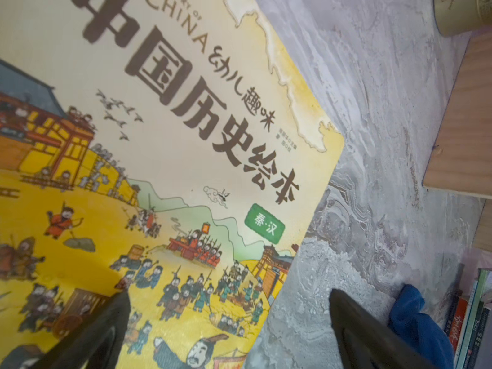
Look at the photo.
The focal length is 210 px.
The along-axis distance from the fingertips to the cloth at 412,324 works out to 99 mm.
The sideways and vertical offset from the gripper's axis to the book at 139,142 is 41 mm left and 60 mm up.
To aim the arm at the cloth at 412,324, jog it 236 mm right and 185 mm down.
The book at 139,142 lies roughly 79 mm from the fingertips.
